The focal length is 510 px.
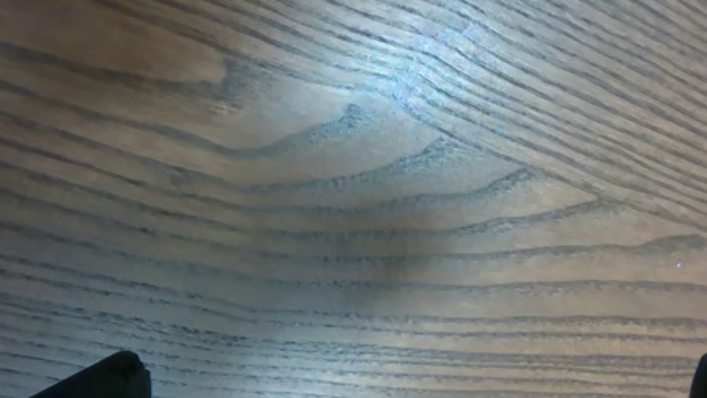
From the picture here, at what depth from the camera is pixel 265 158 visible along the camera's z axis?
0.510 ft

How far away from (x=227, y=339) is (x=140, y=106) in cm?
7.6

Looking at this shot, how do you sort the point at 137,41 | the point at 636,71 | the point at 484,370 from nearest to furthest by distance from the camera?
the point at 137,41 → the point at 636,71 → the point at 484,370

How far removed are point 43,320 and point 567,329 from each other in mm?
175

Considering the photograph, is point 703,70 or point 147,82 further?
point 703,70

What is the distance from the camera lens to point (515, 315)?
183 millimetres

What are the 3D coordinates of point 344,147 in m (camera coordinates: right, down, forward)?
(-0.002, -0.016, 0.158)

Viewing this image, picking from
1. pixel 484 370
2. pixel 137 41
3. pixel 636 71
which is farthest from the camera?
pixel 484 370

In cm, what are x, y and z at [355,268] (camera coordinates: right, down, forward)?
(0.1, 2.3, 16.9)

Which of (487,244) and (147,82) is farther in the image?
(487,244)

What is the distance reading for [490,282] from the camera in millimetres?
177

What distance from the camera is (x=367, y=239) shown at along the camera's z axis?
167 mm

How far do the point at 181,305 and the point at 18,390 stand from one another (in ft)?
0.174

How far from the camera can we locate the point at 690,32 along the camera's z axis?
0.164 metres

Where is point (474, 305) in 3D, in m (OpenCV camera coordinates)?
(0.044, 0.038, 0.179)

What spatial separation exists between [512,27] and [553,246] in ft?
0.254

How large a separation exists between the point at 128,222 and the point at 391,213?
7.7 centimetres

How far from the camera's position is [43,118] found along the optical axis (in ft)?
0.476

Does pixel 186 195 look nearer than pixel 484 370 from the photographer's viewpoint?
Yes

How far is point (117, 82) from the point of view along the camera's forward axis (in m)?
0.145

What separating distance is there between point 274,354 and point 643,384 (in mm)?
153

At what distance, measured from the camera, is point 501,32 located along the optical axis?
15.5cm

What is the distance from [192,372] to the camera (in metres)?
0.170
